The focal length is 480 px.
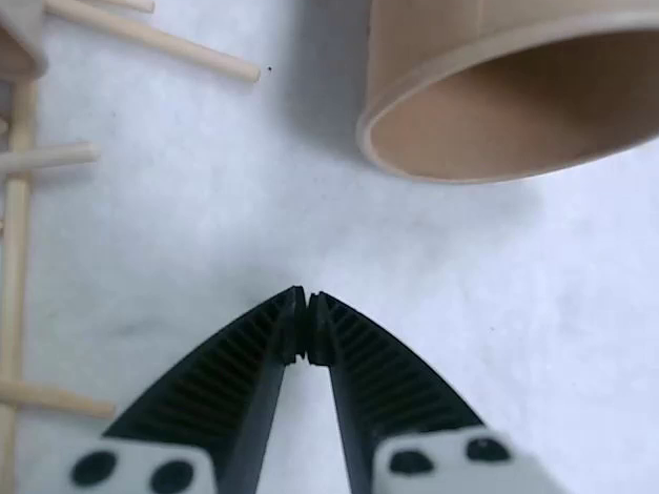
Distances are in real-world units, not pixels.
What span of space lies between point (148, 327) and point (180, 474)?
0.066 meters

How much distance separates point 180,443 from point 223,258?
0.199 feet

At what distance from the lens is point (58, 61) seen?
0.133 metres

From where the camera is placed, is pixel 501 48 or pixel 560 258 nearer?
pixel 501 48

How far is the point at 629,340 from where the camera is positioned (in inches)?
5.63

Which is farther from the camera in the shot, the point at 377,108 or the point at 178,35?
the point at 178,35

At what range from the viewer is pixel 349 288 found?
137mm

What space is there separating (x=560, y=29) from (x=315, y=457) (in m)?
0.117

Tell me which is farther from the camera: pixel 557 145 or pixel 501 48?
pixel 557 145

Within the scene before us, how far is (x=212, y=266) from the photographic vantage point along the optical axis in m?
0.134

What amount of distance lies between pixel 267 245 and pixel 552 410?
95 mm

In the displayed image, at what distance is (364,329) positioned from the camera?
113 millimetres

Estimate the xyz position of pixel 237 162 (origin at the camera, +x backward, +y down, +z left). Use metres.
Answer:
(-0.136, -0.024, 0.026)

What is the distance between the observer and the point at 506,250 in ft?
0.459

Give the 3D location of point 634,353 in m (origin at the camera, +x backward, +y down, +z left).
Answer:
(-0.143, 0.031, -0.090)

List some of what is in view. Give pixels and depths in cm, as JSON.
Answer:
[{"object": "paper cup", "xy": [517, 88], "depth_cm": 13.7}]

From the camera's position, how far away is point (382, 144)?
0.396 feet

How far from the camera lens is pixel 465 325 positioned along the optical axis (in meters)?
0.139
